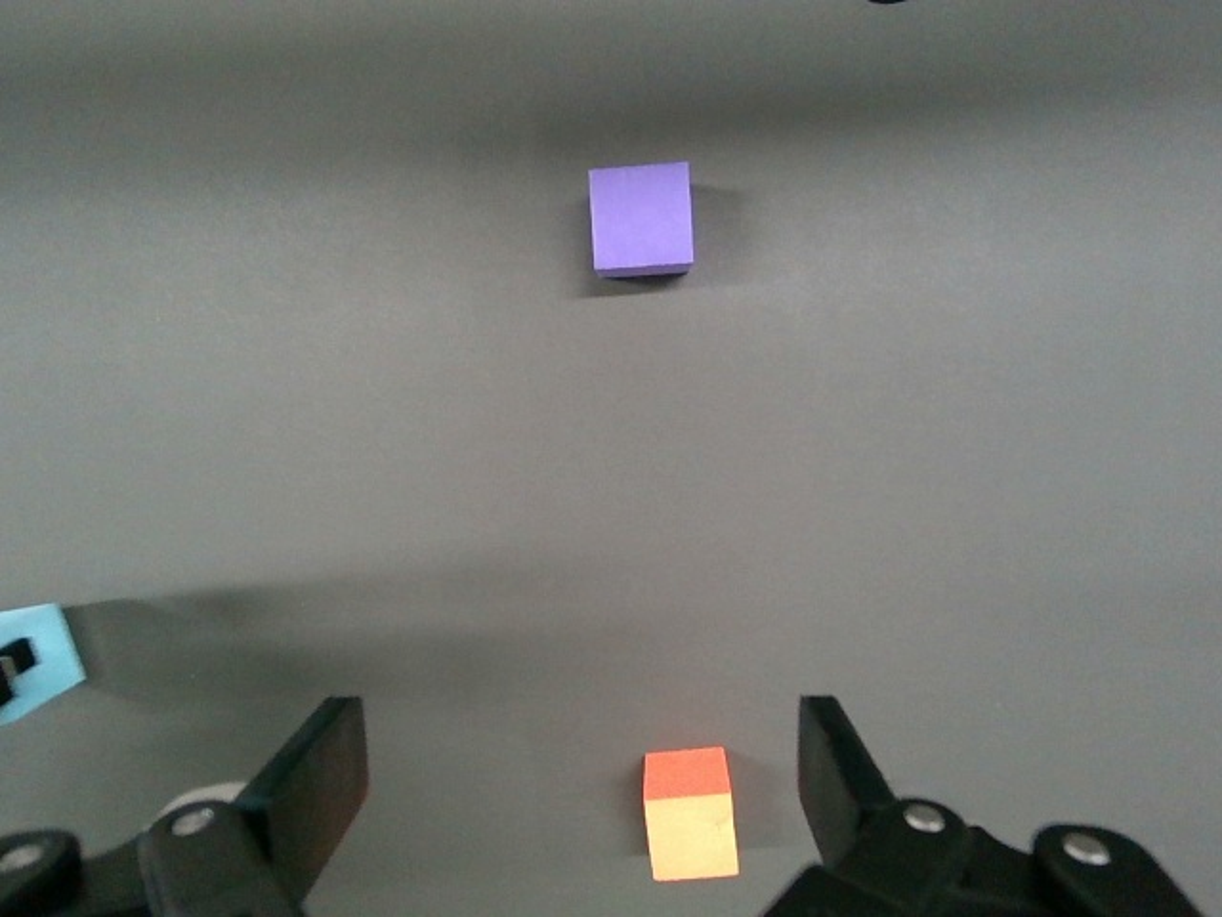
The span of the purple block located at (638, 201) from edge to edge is 0.060 meters.
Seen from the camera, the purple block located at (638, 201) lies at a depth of 0.453 meters.
